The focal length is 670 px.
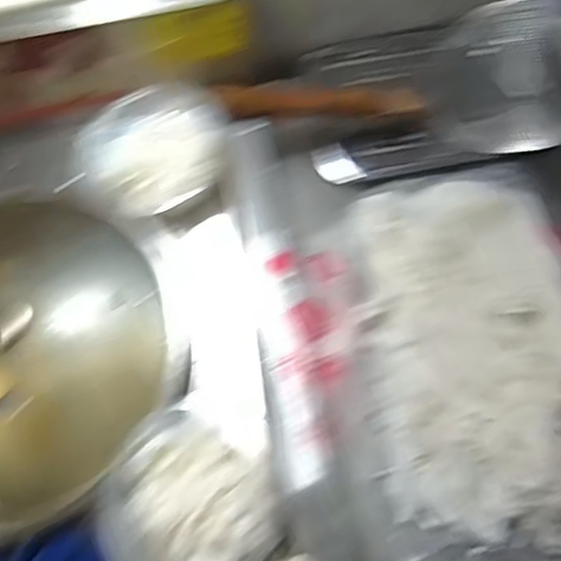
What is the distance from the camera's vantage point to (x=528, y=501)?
659 millimetres

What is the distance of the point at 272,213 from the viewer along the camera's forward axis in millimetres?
724

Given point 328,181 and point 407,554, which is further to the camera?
point 328,181

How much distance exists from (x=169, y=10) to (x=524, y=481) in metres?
0.563

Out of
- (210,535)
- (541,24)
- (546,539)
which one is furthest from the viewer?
(541,24)

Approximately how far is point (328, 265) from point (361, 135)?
0.190 m

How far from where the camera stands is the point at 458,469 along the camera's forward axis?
676 mm

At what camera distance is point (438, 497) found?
67.6cm

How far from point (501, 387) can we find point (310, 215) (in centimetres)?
27.3

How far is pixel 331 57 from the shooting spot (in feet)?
2.681

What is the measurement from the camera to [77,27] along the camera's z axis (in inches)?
25.02

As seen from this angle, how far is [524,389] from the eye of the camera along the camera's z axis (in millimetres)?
685

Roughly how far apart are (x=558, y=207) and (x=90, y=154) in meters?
0.517

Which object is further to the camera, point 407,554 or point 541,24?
point 541,24

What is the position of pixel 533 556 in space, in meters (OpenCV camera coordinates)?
(0.233, 0.249, 0.661)

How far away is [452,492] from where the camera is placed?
0.676 m

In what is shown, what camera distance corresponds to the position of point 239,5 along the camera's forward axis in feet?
2.117

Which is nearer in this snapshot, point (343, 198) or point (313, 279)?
point (313, 279)

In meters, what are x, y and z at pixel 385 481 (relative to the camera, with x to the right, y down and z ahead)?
(0.101, 0.188, 0.683)

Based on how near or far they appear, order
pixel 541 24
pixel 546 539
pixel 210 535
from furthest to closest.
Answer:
pixel 541 24, pixel 546 539, pixel 210 535

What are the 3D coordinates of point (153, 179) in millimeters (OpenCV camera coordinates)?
(-130, -104, 683)

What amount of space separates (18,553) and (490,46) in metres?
0.738

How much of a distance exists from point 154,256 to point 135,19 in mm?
239
